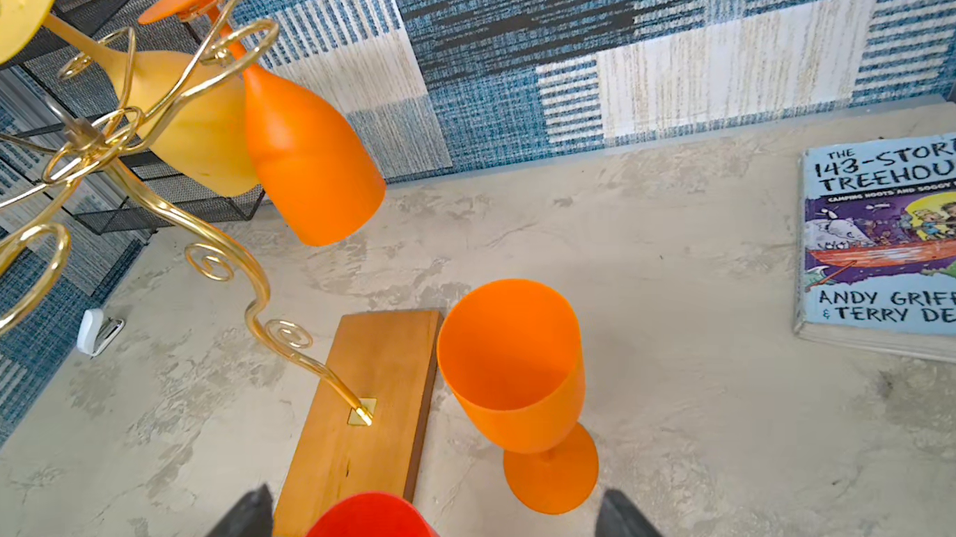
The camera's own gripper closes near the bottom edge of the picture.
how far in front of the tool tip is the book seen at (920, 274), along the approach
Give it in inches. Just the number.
9.6
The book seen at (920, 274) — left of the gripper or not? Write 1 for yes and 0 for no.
0
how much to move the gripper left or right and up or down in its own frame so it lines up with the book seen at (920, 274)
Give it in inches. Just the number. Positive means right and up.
(14.0, -3.0)
